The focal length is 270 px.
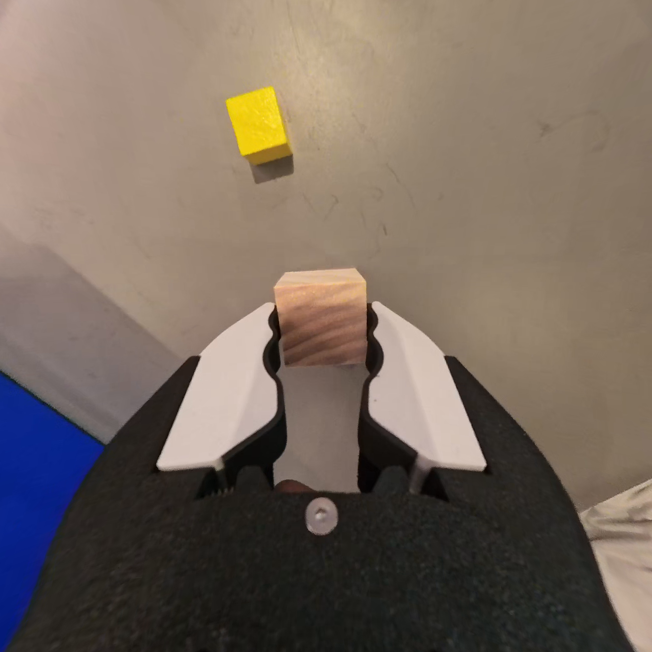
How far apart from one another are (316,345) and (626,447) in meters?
0.232

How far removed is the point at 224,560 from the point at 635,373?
0.241 m

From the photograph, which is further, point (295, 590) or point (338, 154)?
point (338, 154)

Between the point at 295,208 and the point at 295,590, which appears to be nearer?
the point at 295,590

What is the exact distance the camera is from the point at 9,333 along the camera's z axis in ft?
0.542

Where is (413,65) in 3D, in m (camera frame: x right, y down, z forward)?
(0.038, -0.114, 0.120)

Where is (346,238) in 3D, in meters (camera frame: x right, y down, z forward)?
(0.011, -0.046, 0.145)

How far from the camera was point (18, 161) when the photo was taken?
0.440 feet

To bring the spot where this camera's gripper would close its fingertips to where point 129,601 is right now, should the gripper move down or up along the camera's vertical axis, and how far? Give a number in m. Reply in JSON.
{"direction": "down", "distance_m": 0.050}

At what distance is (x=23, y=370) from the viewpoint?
0.571ft

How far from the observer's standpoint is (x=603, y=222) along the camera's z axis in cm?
14.0

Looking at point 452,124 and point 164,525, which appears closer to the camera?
point 164,525

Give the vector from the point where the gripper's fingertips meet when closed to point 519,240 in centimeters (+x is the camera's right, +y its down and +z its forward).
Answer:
(10.3, -3.5, 0.0)

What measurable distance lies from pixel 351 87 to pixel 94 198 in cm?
13.7

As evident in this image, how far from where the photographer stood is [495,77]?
120mm

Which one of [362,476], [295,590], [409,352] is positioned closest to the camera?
[295,590]

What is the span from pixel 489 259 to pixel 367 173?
79 millimetres

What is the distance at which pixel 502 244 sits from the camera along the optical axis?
0.144m

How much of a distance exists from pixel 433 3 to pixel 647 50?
94 millimetres

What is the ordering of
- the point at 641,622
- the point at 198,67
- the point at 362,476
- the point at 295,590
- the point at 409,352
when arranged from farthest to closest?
the point at 641,622 > the point at 362,476 > the point at 198,67 > the point at 409,352 > the point at 295,590

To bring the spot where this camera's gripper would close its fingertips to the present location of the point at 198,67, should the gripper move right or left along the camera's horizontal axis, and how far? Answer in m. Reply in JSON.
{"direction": "left", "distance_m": 0.055}

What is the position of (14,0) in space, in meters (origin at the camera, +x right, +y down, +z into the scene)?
(-0.129, -0.135, 0.114)

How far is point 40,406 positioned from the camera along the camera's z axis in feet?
0.583

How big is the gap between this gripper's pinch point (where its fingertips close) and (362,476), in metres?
0.134

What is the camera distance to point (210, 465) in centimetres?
6.1

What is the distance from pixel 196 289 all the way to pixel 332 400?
0.350ft

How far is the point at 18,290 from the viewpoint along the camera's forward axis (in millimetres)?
156
